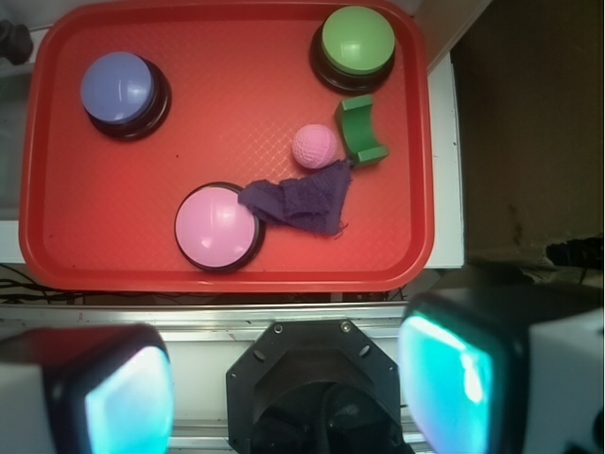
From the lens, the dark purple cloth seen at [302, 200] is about 28.0 cm away.
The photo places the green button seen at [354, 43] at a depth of 29.0 cm.
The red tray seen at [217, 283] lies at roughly 29.4 cm from the camera.
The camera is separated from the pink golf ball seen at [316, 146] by 27.8 cm.
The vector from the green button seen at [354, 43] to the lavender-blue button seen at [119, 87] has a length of 22.9 cm.
